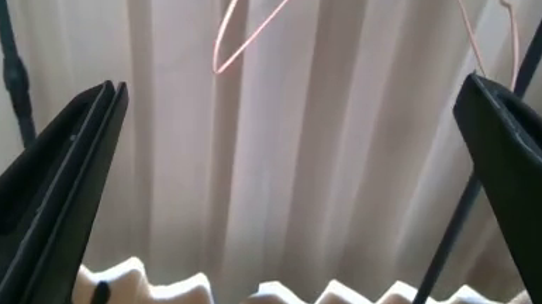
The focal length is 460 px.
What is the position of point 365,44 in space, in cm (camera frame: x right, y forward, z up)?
(18.0, 87.3, 20.6)

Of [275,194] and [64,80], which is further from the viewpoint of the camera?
[275,194]

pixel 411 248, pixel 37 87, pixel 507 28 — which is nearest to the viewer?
pixel 507 28

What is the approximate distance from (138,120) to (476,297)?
1.09 metres

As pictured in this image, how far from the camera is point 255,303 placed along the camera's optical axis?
1.38 metres

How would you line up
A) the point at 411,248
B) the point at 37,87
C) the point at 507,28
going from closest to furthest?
the point at 507,28 → the point at 37,87 → the point at 411,248

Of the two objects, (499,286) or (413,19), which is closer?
(413,19)

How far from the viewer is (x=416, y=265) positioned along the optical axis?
1.36m

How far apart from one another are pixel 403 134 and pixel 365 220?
0.965 ft

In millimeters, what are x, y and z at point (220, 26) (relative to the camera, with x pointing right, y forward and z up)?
(-97, 878, 245)

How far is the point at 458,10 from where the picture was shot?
82.9 cm

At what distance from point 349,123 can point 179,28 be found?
0.40 metres

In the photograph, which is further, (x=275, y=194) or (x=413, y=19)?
(x=275, y=194)

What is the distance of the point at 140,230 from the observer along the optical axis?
4.138ft

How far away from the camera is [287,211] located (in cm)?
120.3

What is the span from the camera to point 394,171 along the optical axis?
1.09 metres

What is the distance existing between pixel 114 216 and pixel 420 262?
0.85 metres

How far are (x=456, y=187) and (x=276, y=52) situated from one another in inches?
22.94

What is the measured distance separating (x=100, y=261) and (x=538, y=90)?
1188 millimetres

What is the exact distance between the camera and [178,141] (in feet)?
3.42

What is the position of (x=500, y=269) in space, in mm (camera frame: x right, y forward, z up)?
(630, 1315, -320)

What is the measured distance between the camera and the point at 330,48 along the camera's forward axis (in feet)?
2.98

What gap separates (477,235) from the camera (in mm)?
1208
